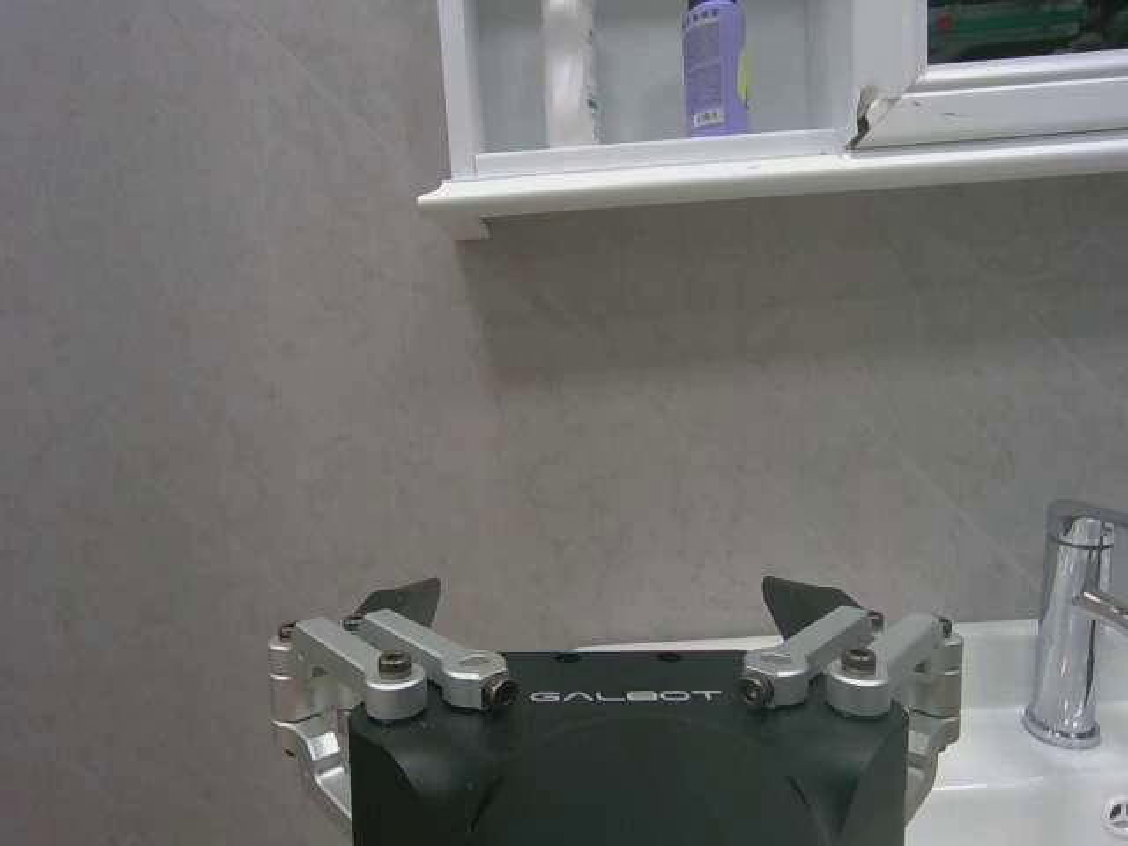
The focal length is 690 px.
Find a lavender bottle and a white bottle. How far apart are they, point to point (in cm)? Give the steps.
Lavender bottle: pixel (718, 115), depth ≈ 47.5 cm
White bottle: pixel (566, 101), depth ≈ 49.2 cm
Difference across the image ≈ 10.6 cm
Depth difference = 49.2 − 47.5 = 1.7 cm
Distance = √(difference across the image² + depth difference²) = √(10.6² + 1.7²) = 10.7 cm
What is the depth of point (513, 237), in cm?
57.5
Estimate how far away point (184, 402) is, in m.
0.602
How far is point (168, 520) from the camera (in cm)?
61.4
